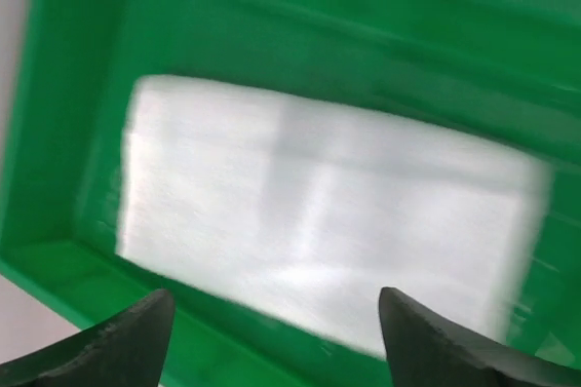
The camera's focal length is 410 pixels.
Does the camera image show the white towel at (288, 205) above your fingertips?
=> yes
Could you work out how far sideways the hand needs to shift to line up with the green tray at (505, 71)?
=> 10.8 centimeters to the right
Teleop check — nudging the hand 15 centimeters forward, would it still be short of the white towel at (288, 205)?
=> no
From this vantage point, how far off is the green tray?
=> approximately 18.5 centimeters
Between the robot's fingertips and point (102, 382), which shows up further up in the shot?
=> the robot's fingertips
